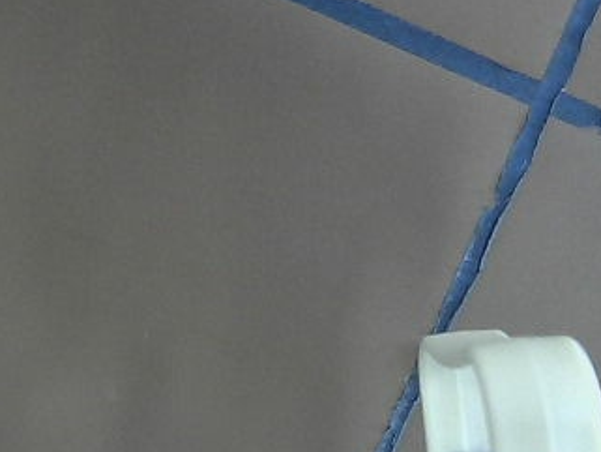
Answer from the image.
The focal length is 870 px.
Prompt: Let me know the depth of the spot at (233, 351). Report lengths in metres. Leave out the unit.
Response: 0.342

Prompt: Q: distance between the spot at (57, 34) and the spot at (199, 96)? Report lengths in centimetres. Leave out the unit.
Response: 5.5

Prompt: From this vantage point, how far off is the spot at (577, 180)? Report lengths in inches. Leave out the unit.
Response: 13.6

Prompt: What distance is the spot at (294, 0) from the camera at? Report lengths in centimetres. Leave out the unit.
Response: 32.3

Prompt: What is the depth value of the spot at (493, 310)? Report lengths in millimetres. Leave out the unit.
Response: 351

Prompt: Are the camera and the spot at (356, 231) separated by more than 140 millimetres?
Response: yes

